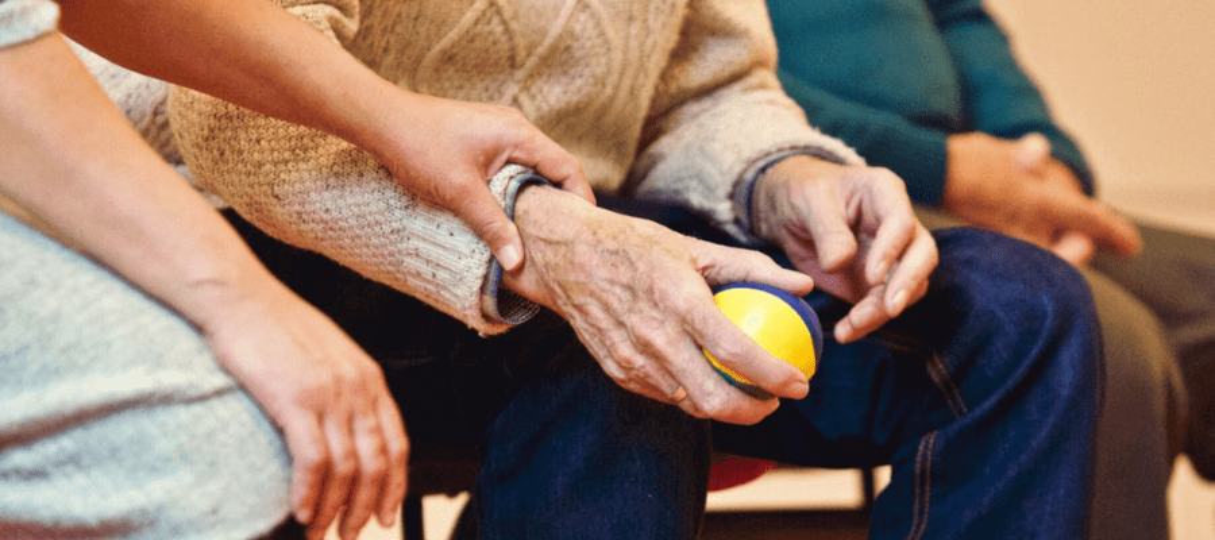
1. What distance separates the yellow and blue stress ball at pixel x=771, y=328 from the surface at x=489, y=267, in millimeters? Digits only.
154
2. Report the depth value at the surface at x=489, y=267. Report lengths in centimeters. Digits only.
58.9
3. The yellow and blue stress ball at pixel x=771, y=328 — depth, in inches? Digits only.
21.9
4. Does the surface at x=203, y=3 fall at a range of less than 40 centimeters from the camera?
no
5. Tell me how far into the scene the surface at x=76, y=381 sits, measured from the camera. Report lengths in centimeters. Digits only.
43.9
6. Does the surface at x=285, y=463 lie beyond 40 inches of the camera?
no
